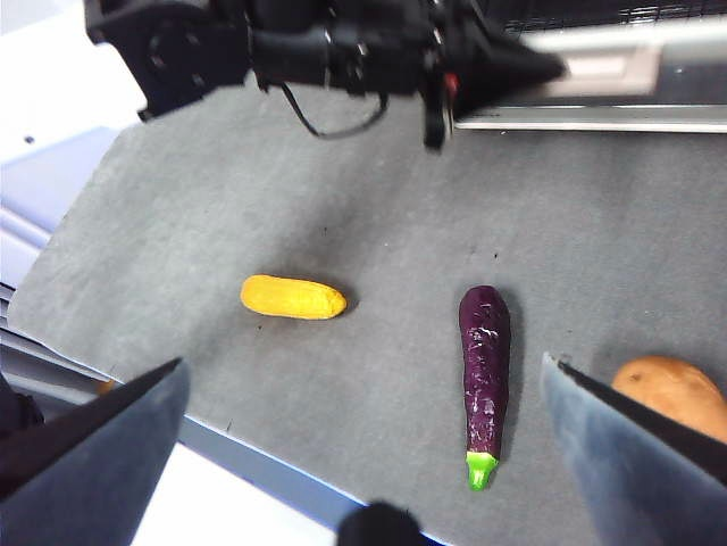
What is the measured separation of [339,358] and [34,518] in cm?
45.4

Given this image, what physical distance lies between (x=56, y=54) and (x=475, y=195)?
0.389m

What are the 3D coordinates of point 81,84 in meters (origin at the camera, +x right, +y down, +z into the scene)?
(-0.160, -0.102, 0.282)

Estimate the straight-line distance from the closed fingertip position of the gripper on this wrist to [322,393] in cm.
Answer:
39.9

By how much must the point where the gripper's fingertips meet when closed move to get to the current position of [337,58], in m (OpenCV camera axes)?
(-0.020, -0.150, 0.167)

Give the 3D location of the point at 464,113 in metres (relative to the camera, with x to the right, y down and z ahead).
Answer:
(0.061, -0.106, 0.342)

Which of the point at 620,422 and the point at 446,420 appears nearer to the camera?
the point at 620,422

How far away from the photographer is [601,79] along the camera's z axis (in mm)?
314

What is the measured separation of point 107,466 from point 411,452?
15.23 inches

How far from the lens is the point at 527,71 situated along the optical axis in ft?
1.021

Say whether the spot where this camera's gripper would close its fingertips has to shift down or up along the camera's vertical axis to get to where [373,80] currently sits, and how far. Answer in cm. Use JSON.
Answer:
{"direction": "up", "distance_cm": 14.2}

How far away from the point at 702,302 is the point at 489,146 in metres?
0.264

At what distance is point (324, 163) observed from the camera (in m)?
0.671

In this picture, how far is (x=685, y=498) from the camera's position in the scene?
0.084 metres

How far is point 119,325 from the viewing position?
70.0 centimetres

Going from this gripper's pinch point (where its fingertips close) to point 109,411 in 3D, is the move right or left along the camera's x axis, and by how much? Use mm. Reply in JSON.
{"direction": "left", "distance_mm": 49}

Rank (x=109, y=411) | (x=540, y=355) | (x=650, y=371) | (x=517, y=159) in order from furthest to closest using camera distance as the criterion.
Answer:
(x=517, y=159) → (x=540, y=355) → (x=650, y=371) → (x=109, y=411)

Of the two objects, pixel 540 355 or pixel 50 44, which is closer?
pixel 50 44

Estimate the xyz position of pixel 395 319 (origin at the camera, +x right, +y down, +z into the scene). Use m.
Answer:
(0.024, 0.048, 0.519)

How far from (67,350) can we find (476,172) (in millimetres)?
607

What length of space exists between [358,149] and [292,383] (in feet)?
1.000

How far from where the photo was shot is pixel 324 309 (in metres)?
0.528

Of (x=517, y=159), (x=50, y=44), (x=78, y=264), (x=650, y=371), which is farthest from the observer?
(x=78, y=264)

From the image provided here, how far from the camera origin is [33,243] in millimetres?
1487

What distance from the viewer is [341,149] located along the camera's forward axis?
668mm

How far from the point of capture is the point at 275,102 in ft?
2.558

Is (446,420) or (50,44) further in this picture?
(446,420)
